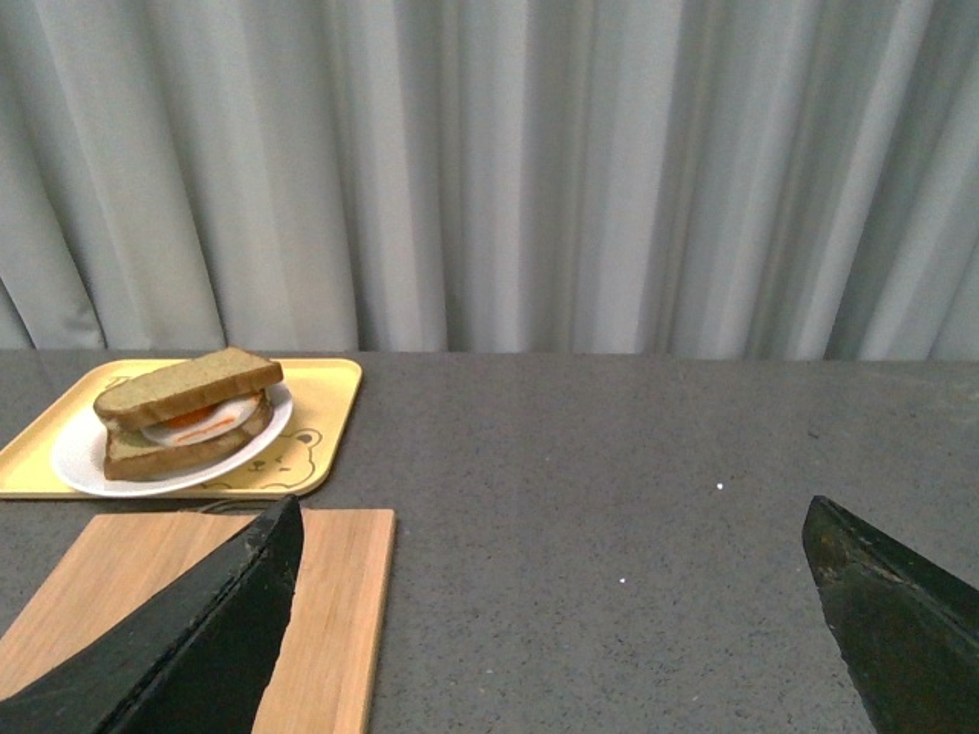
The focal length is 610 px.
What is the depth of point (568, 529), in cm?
48.7
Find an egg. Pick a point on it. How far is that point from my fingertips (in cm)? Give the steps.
Where the fingertips would meet: at (538, 511), depth: about 10.0 cm
Egg: at (205, 424), depth: about 51.8 cm
Forward = object depth - fingertip depth = 51.8 - 10.0 = 41.8 cm
Right of the fingertips: about -25.1 cm
Down from the fingertips: about 2.0 cm
Distance = sqrt(forward^2 + right^2 + down^2) = sqrt(41.8^2 + (-25.1)^2 + 2.0^2) = 48.8 cm
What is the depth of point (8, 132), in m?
0.62
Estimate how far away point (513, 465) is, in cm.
56.0
